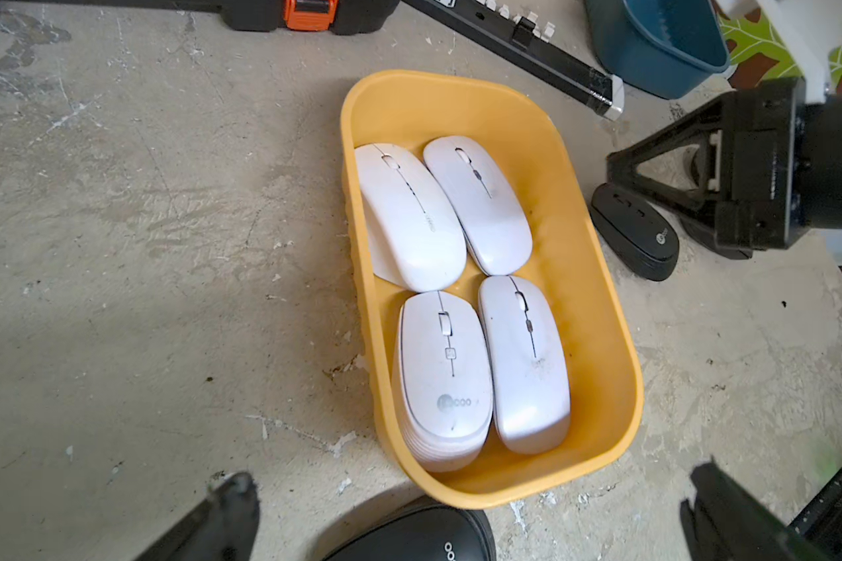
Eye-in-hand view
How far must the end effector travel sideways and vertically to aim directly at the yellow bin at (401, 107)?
Left 5.7 cm, up 2.7 cm
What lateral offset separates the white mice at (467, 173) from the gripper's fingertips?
Left 1.1 cm
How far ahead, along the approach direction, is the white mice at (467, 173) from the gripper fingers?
Roughly 25.2 cm
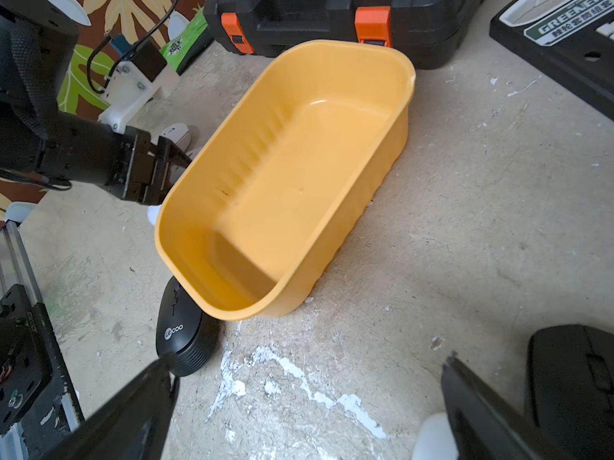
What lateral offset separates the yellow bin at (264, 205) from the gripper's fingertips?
Left 4.3 cm
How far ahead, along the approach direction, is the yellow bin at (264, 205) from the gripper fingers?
Roughly 21.4 cm
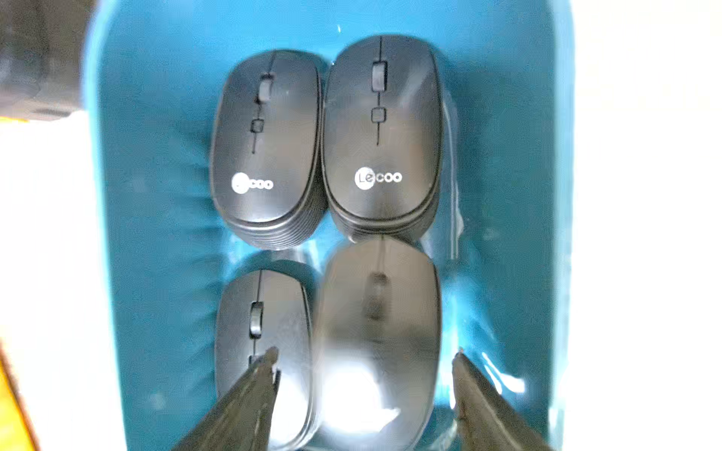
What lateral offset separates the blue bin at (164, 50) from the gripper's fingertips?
Left 8.4 cm
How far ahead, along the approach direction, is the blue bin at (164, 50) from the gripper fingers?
Roughly 6.4 cm
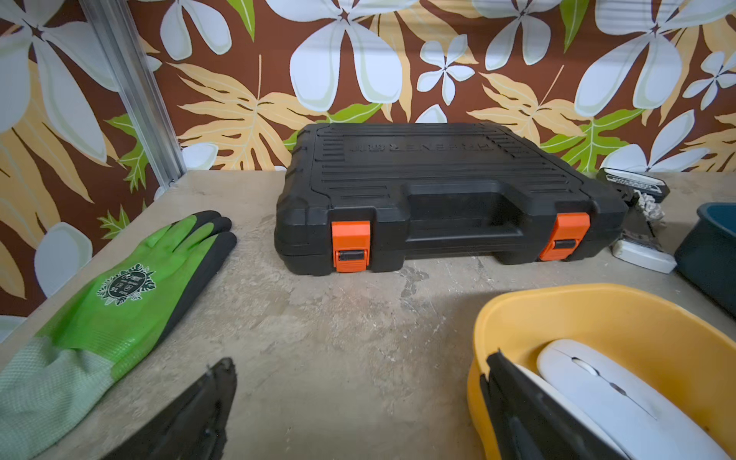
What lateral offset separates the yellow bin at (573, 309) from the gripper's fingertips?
Right 15.5 cm
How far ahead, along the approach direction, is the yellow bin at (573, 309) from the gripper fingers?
Roughly 8.3 cm
